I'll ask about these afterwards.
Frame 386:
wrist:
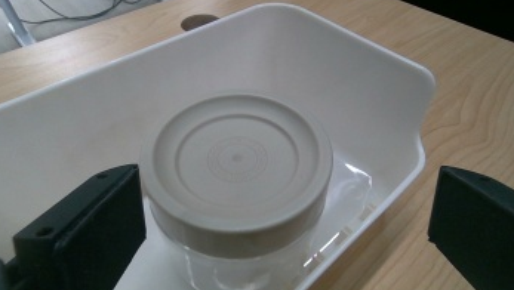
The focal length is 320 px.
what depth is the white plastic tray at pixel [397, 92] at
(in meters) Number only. 0.188
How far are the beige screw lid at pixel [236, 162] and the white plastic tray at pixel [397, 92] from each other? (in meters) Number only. 0.112
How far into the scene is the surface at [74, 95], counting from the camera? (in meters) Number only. 0.168
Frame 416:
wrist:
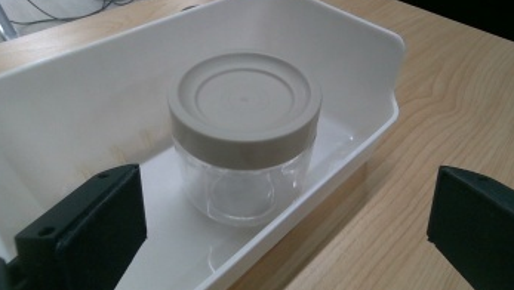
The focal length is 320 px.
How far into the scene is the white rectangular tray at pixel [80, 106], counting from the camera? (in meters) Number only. 0.202
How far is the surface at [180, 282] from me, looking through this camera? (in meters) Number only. 0.186
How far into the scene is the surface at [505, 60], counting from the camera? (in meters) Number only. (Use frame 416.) 0.374
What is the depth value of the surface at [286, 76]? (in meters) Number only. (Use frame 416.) 0.180
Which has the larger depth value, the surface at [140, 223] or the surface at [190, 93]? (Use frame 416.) surface at [190, 93]
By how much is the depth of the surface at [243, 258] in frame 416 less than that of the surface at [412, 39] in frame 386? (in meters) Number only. 0.230
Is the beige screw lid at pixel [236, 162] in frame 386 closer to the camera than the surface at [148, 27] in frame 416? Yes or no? Yes.
